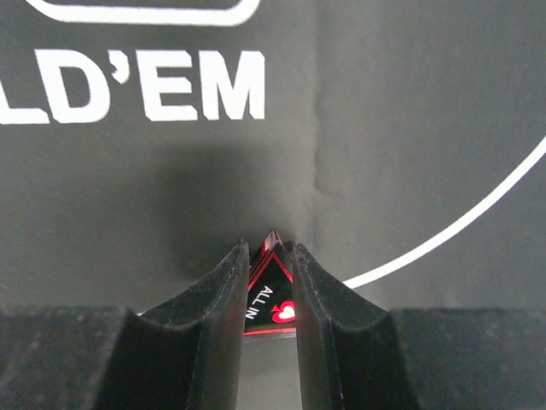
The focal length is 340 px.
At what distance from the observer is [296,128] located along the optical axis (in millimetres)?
130

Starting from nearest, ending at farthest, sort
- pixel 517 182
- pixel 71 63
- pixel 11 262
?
pixel 71 63 < pixel 11 262 < pixel 517 182

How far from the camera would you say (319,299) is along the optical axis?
0.09 m

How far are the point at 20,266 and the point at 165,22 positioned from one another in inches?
4.44

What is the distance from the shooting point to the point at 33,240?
13.2 cm

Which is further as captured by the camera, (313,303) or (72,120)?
(72,120)

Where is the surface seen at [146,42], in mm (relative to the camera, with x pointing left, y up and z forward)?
(41, 54, 108)

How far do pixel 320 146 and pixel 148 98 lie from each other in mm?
67

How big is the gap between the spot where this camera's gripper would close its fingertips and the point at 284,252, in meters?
0.007

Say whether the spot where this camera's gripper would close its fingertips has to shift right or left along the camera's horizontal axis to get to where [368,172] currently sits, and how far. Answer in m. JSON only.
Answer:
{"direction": "right", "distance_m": 0.042}

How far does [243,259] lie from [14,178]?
0.09m

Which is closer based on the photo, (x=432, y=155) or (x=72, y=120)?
(x=72, y=120)

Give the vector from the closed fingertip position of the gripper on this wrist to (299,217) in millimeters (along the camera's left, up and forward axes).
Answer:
(-13, 16, 0)

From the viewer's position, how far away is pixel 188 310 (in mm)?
77

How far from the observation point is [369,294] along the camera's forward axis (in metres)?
0.18

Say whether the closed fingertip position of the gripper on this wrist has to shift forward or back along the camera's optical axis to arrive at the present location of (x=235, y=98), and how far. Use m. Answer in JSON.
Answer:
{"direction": "back", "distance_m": 0.028}

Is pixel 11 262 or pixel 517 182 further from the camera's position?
pixel 517 182

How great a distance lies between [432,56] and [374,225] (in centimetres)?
7.4

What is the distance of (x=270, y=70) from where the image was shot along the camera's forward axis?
0.390 feet

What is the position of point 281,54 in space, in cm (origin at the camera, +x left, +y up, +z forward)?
(-0.3, 5.4, 11.7)

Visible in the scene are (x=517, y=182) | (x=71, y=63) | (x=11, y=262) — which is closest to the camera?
(x=71, y=63)

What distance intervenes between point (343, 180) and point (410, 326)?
115 mm

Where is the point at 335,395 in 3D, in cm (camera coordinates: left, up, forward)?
(-1.2, -3.5, 6.2)

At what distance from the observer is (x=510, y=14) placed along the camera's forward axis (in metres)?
0.12

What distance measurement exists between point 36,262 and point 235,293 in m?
0.10

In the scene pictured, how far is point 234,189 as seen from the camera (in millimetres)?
137

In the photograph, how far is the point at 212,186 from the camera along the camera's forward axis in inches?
5.33
